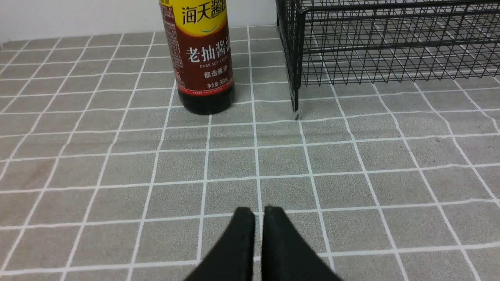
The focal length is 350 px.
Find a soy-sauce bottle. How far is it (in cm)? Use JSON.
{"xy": [203, 66], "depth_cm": 34.4}
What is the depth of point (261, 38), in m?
0.527
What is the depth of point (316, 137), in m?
0.353
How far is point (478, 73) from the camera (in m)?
0.422
